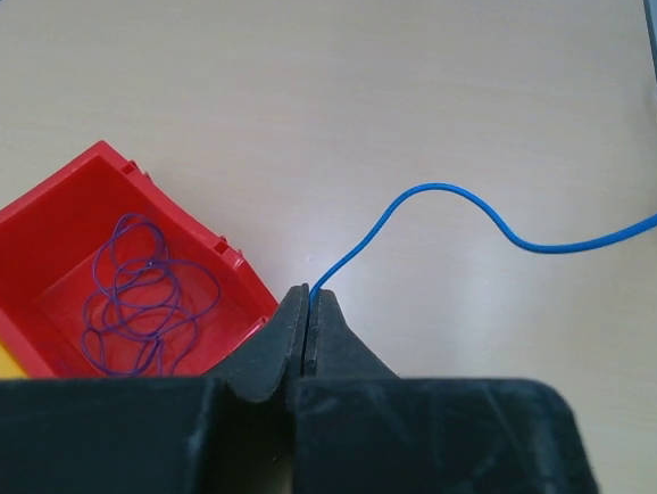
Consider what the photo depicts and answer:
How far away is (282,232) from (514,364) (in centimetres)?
19.7

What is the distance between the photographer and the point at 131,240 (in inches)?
13.72

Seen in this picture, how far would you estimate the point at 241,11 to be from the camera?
489mm

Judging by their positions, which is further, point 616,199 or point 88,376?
point 616,199

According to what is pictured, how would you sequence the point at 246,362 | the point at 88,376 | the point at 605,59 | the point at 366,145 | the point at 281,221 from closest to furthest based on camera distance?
1. the point at 246,362
2. the point at 88,376
3. the point at 281,221
4. the point at 366,145
5. the point at 605,59

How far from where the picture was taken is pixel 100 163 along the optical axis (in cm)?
29.8

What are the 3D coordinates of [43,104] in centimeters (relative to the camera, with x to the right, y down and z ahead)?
(-27.5, -13.8, 42.6)

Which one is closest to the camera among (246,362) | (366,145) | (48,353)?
(246,362)

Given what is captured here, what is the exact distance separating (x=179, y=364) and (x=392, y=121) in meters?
0.28

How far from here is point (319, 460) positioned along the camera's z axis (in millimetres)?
31

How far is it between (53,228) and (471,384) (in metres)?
0.33

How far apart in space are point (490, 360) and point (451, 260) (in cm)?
8.0

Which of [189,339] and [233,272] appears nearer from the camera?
[233,272]

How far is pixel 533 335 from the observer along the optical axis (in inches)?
12.47

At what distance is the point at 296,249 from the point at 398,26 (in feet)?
0.94

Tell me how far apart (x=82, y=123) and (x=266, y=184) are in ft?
0.63

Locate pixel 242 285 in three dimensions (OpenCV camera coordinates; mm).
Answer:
(-52, 23, 268)

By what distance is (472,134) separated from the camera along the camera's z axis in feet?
1.33

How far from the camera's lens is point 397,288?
13.19 inches

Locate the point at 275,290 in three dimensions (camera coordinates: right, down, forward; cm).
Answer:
(-4.0, 3.3, 33.5)

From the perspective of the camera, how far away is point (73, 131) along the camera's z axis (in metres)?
0.41

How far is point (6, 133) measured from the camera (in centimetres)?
40.9

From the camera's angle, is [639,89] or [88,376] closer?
[88,376]
